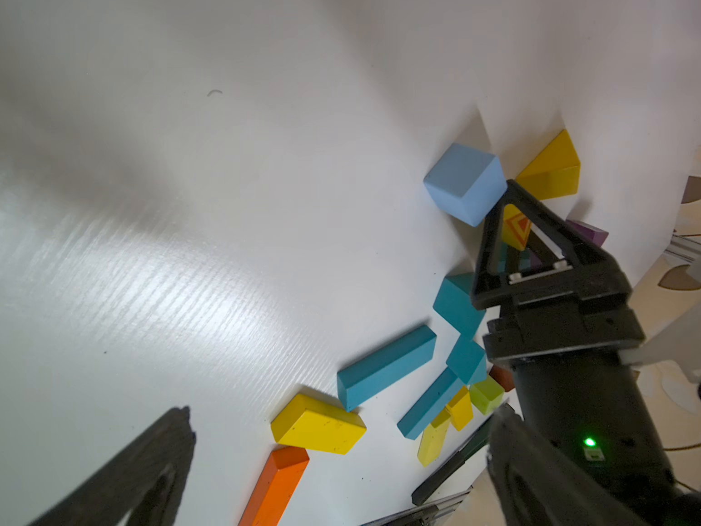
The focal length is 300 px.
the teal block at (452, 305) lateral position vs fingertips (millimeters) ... right by 89
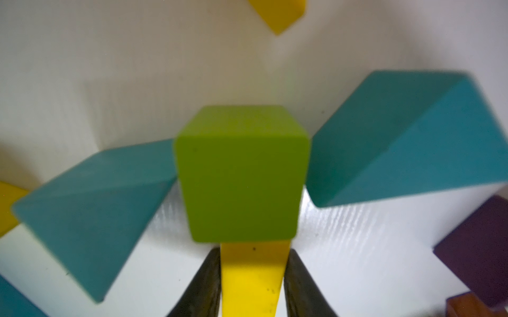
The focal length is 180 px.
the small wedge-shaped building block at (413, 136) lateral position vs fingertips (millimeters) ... right by 35
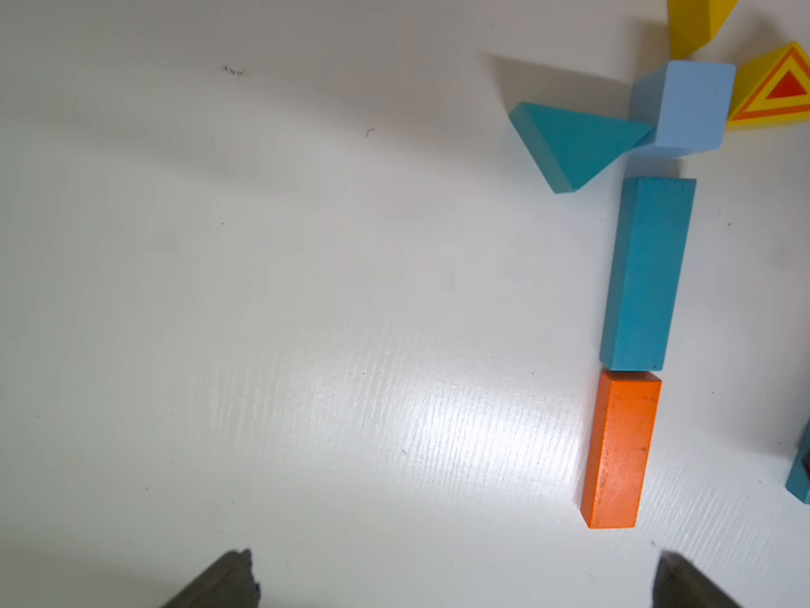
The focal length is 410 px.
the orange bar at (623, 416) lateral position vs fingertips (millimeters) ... right by 92
